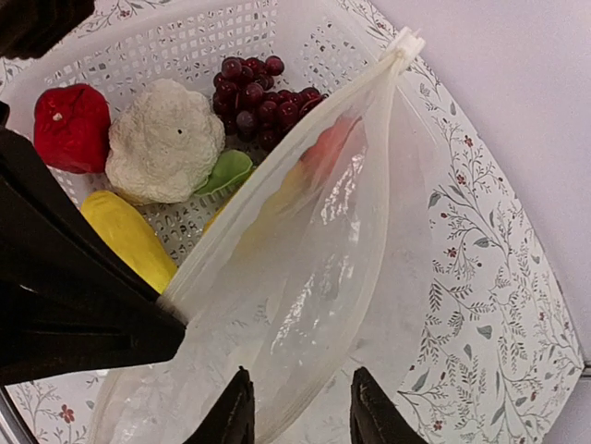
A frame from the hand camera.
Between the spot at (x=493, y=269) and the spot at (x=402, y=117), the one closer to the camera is the spot at (x=402, y=117).
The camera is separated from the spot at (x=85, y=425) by 210 mm.
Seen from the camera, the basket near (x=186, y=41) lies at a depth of 266 mm.
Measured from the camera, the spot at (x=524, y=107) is 351 mm away.
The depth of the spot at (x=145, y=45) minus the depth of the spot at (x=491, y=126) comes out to -174 mm.
